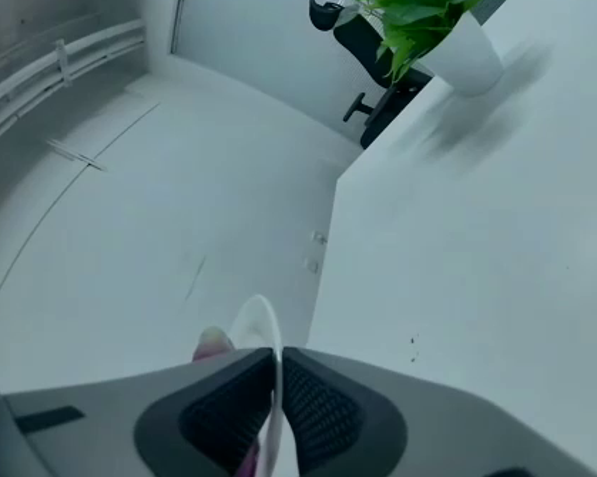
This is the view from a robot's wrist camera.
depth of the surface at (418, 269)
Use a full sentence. The estimated depth of the surface at (418, 269) from the camera is 23.2cm.
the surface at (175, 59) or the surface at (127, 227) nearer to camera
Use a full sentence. Out of the surface at (175, 59) and the surface at (127, 227), closest to the camera is the surface at (127, 227).
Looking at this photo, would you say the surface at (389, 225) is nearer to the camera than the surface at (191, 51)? Yes
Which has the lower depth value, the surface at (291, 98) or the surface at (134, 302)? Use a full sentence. When the surface at (291, 98) and the surface at (134, 302) are compared by distance to the camera, the closer is the surface at (134, 302).
